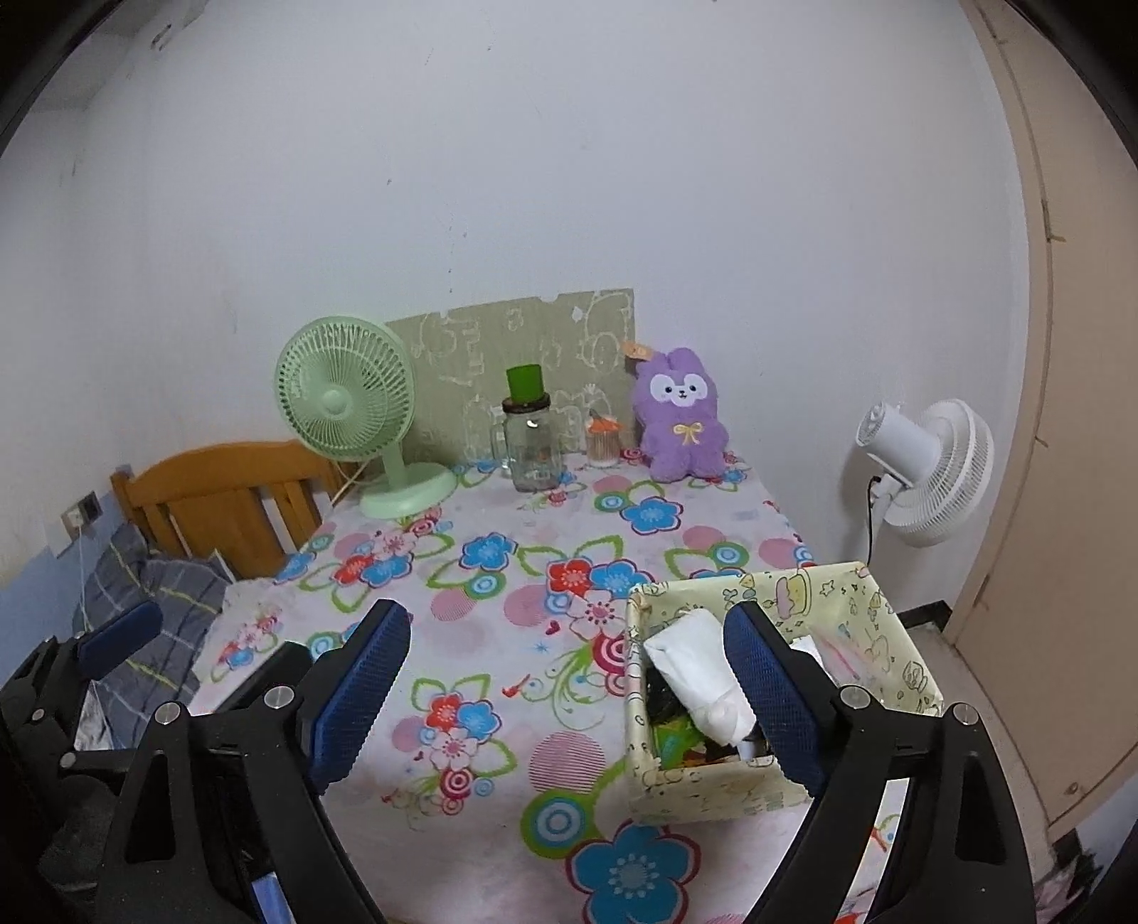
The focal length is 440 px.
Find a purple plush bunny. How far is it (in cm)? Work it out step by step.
Position in the image: (680, 414)
Edge pixels: (638, 422), (718, 409)
Apparent size = sqrt((718 - 638)^2 + (422 - 409)^2) = 81 px
Physical size: about 12.8 cm
Distance = focal length * physical size / apparent size = 440 * 12.8 / 81 = 69.5 cm
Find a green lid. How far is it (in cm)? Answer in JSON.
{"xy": [525, 383], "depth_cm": 61.2}
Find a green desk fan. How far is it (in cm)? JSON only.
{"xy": [353, 406], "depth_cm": 52.4}
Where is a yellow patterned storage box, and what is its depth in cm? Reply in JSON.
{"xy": [819, 605], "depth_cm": 30.1}
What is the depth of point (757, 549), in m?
0.479
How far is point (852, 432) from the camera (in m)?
0.761
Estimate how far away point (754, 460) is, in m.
0.797
